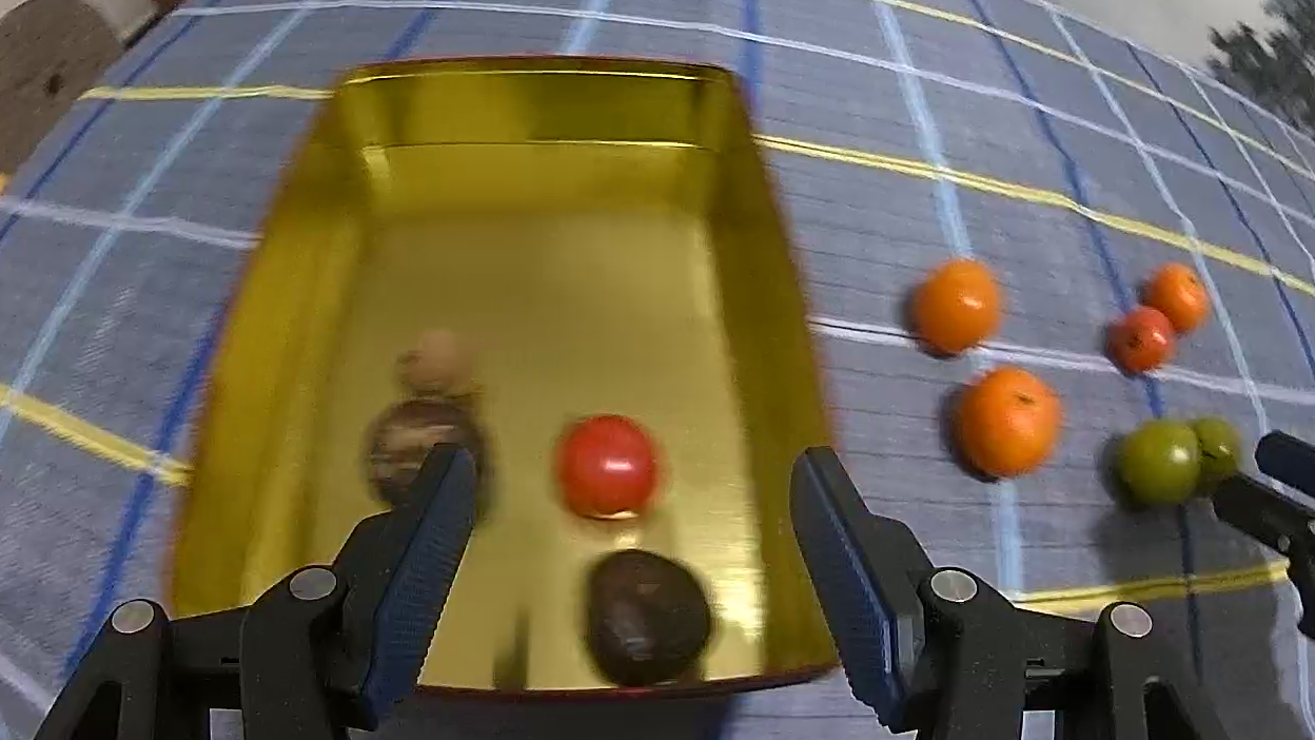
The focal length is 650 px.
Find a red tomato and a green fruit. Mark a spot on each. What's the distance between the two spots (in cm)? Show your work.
Red tomato: at (606, 460), depth ≈ 17.8 cm
Green fruit: at (1162, 450), depth ≈ 18.1 cm
Offset across the image ≈ 21.3 cm
Depth offset = 18.1 − 17.8 = 0.3 cm
Distance = √(offset across the image² + depth offset²) = √(21.3² + 0.3²) = 21.3 cm
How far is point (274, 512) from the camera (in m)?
0.181
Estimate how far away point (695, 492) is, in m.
0.202
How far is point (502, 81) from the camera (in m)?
0.268
